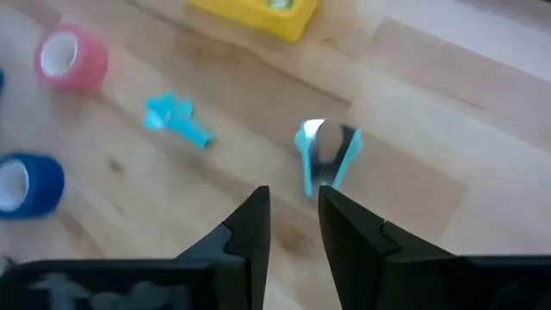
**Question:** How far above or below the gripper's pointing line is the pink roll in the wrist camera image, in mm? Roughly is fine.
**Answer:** Up by 52 mm.

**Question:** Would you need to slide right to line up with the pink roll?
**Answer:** No.

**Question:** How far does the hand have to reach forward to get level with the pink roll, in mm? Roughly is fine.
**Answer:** 185 mm.

